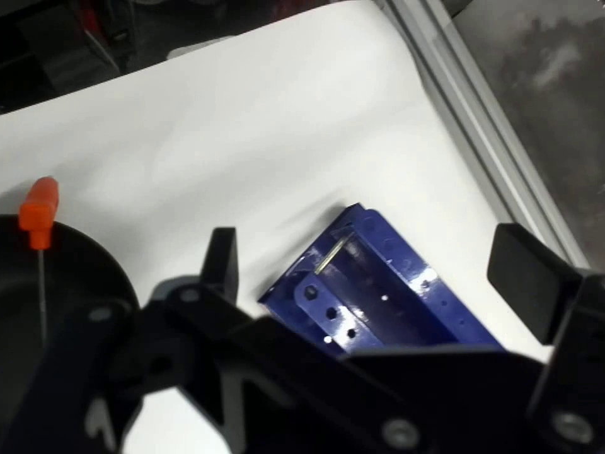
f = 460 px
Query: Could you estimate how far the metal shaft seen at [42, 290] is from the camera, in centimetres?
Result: 35.0 cm
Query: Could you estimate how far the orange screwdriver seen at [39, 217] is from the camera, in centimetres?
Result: 30.8 cm
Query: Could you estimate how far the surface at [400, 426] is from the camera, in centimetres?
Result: 6.8 cm
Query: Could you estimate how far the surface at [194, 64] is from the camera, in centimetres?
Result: 43.9 cm
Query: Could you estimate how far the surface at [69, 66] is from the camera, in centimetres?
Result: 81.8 cm
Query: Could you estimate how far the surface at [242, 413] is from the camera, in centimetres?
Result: 9.2 cm
